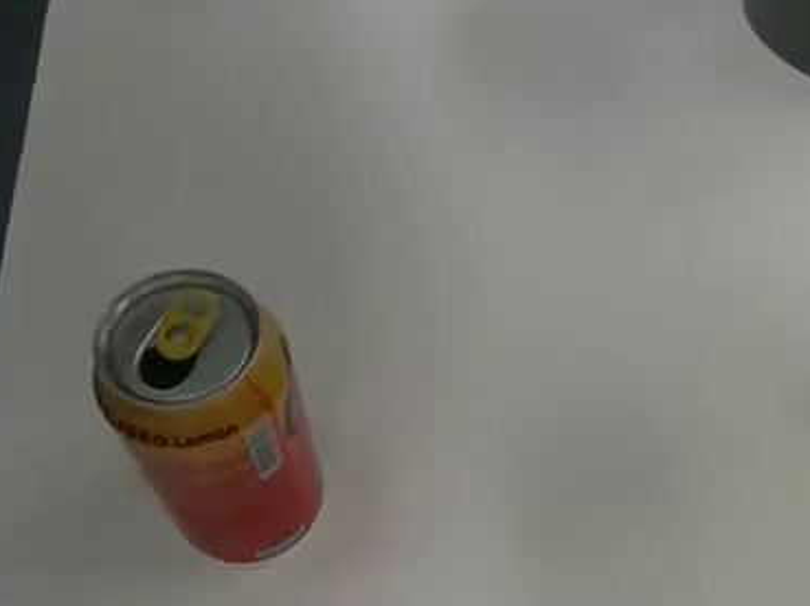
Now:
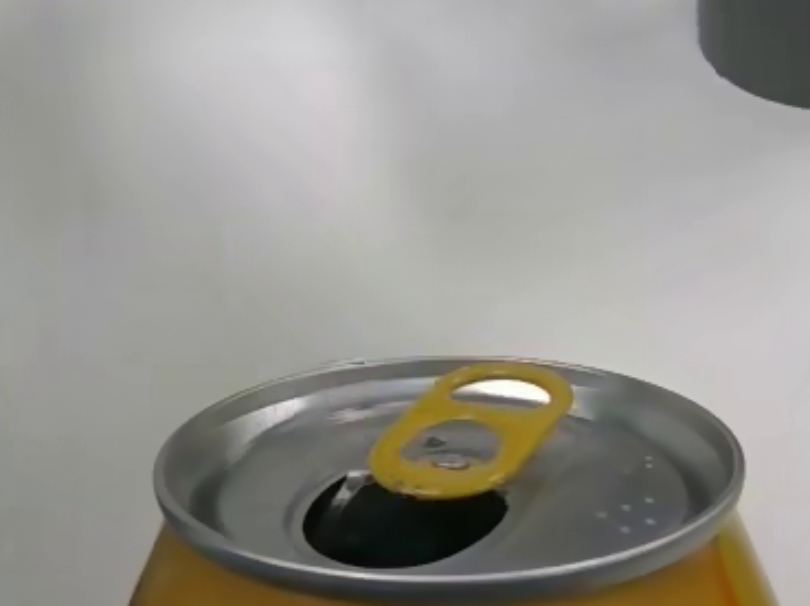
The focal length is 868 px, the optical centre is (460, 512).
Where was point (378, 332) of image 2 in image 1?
[386, 137]
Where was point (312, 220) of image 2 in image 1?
[367, 27]
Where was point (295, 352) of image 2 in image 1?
[315, 131]
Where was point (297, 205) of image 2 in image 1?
[359, 9]
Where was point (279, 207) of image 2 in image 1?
[344, 6]
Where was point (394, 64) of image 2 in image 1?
out of view
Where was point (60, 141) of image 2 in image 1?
out of view
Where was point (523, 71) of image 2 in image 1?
out of view
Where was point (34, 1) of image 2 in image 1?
out of view
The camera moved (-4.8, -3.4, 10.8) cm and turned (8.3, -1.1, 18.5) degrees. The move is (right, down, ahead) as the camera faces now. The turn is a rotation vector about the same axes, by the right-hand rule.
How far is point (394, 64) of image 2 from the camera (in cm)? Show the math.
Match in image 1: out of view, so can't triangulate
Estimated depth ~ 53.7 cm
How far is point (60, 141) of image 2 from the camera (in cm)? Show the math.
Match in image 1: out of view, so can't triangulate
Estimated depth ~ 53.7 cm
